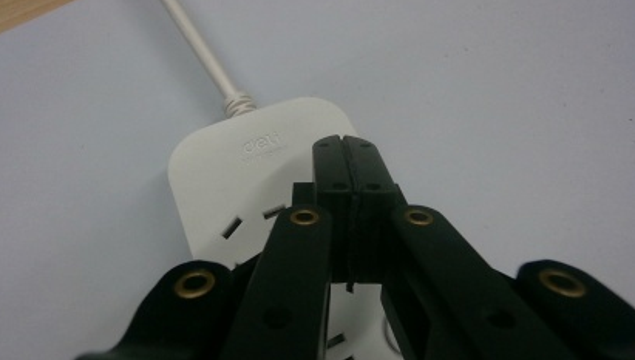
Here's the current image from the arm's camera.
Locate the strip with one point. 223,159
